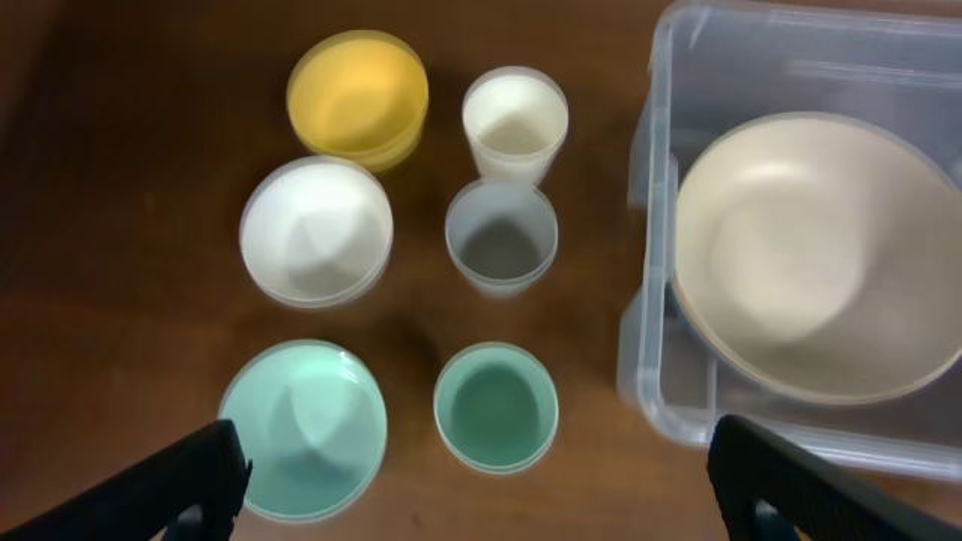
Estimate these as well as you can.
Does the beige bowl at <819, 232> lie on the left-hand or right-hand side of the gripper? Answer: Right for the beige bowl at <819, 232>.
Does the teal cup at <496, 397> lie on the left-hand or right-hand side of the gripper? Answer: Right for the teal cup at <496, 397>.
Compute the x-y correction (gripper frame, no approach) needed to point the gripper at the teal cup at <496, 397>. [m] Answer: It's 0.010 m to the right and 0.171 m down.
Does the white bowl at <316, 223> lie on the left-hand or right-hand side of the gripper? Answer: Left for the white bowl at <316, 223>.
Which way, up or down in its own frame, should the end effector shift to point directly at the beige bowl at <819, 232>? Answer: Shift down.
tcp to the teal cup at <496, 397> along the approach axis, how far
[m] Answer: It's 0.214 m.
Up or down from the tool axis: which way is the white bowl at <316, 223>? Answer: Move the gripper down.
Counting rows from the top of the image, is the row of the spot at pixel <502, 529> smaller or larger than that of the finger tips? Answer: The row number is larger for the spot at pixel <502, 529>.
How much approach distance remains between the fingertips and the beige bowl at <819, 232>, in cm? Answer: Approximately 29.3 cm.
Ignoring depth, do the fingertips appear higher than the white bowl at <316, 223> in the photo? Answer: No.
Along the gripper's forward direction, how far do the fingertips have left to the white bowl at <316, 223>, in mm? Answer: Something like 329 mm.
